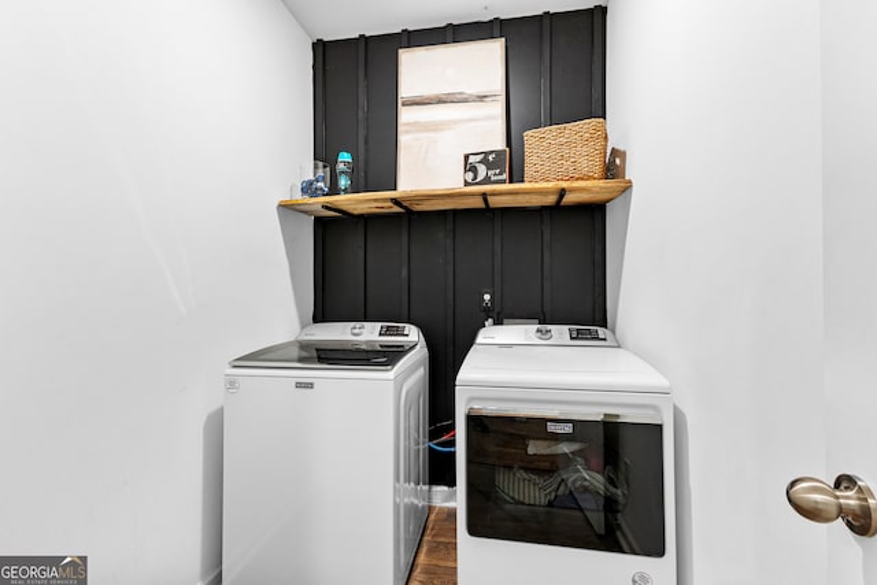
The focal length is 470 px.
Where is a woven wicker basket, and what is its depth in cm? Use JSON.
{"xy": [566, 152], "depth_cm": 215.6}
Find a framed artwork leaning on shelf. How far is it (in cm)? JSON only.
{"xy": [448, 110], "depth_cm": 258.0}
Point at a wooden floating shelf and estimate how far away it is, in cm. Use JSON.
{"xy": [462, 197], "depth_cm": 229.1}
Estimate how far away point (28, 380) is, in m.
1.34
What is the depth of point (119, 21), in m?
1.57
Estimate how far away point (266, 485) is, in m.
1.86
